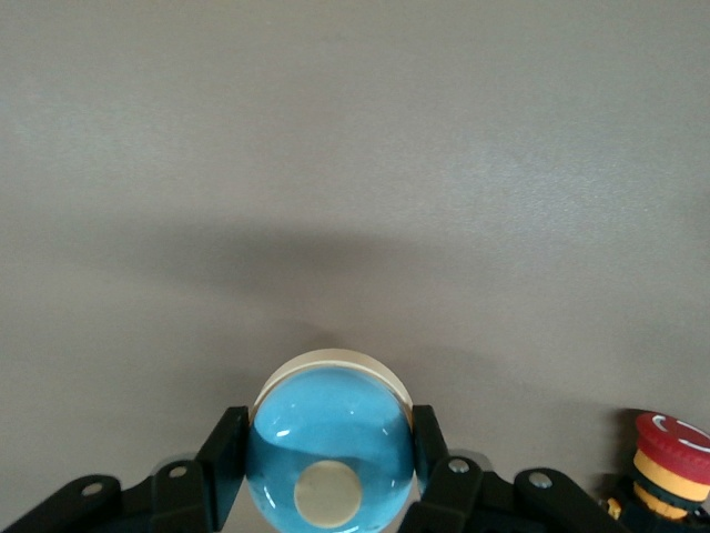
What depth would a depth sensor at the camera report for pixel (185, 63)?

~22.0 cm.

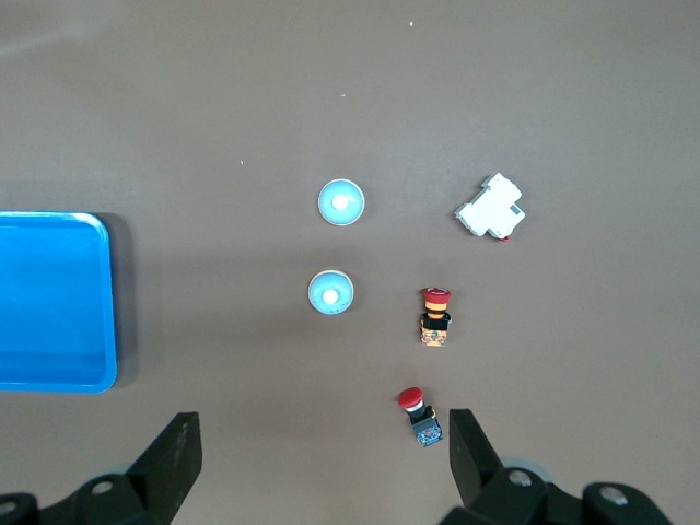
What depth would a depth sensor at the camera report for pixel (403, 342)?

~61.7 cm.

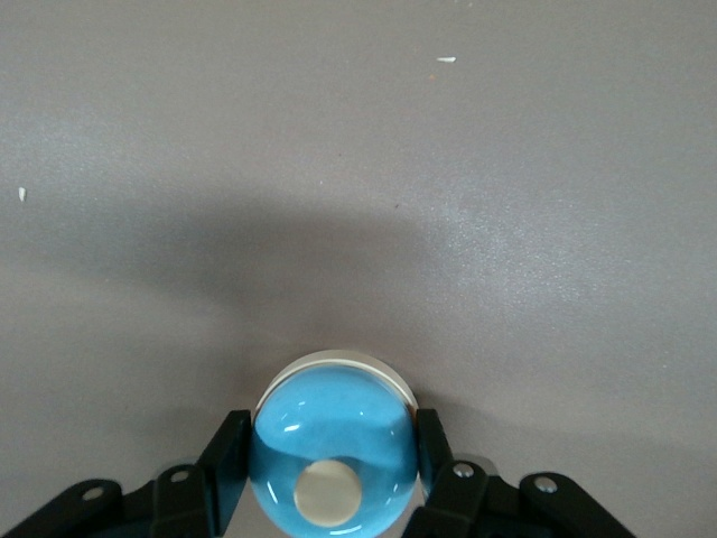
What depth would a depth sensor at the camera report for pixel (168, 258)?

~16.3 cm.

